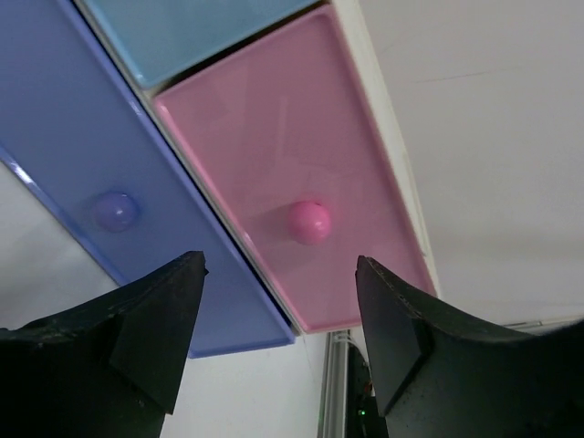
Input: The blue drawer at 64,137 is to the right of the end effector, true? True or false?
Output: false
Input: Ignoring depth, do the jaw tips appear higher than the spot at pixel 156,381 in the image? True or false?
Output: true
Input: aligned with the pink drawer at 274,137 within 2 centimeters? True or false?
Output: false
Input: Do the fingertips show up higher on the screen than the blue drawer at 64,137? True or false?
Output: false
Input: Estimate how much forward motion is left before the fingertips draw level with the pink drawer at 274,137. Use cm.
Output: 3.5
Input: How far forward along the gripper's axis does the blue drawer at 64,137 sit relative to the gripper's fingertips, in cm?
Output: 4.1
